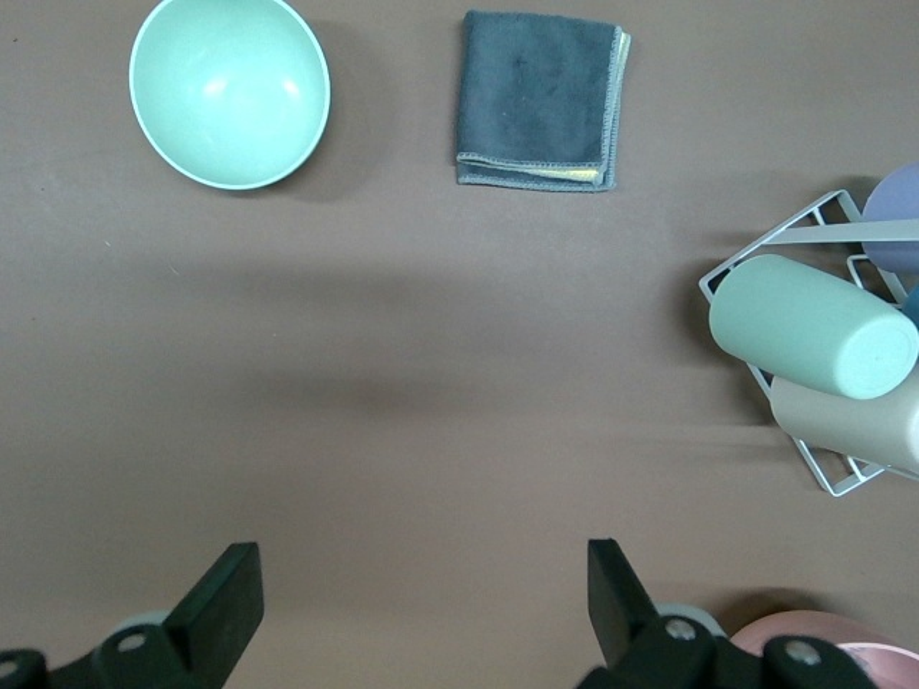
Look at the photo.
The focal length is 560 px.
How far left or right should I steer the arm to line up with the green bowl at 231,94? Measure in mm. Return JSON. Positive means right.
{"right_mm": -161}
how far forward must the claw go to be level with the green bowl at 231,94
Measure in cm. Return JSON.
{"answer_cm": 28.1}
